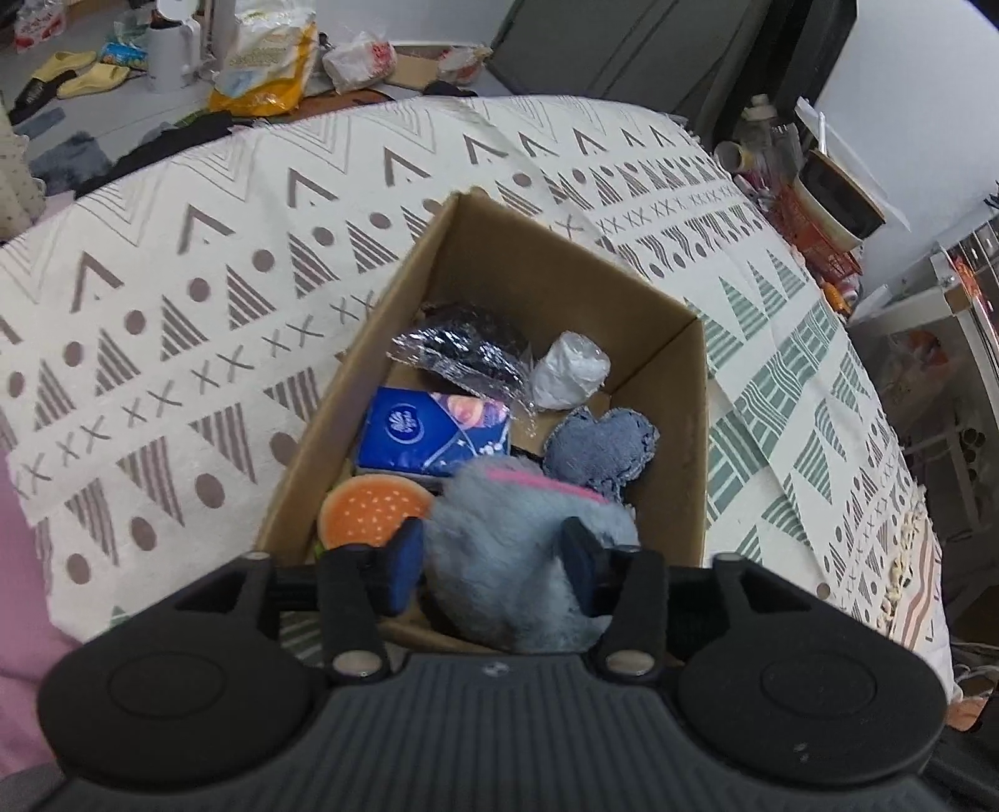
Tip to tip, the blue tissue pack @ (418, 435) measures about 0.072 meters.
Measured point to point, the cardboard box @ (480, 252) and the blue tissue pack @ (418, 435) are 0.110 meters apart.
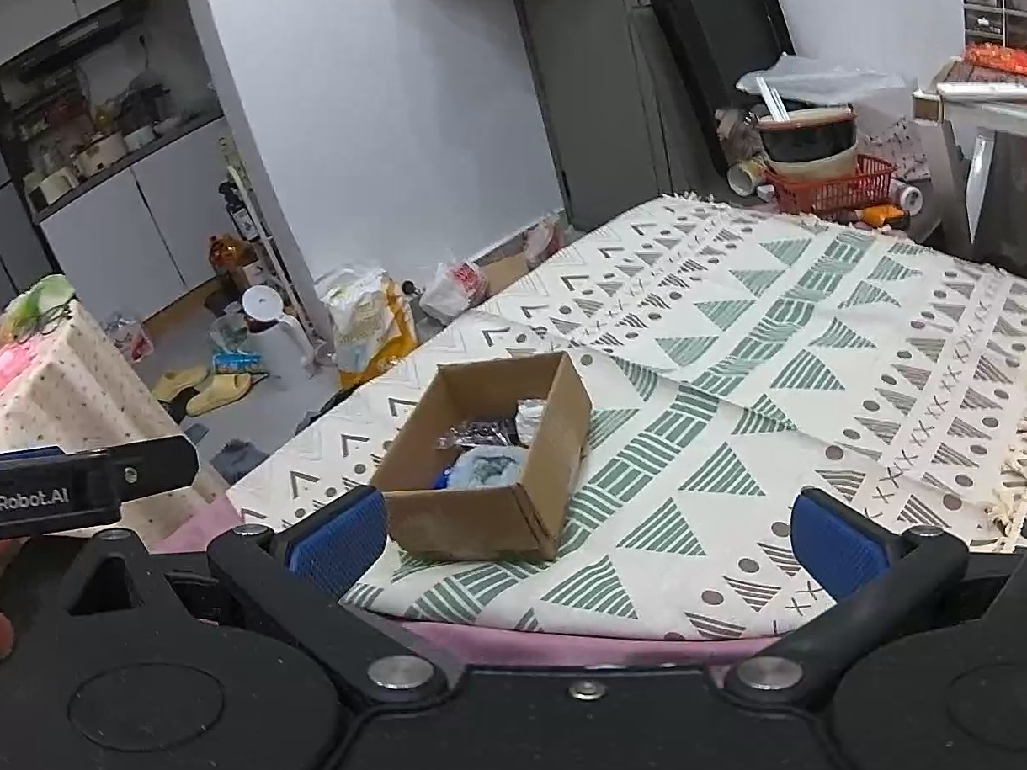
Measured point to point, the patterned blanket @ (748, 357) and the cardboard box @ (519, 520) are 0.354 meters apart.
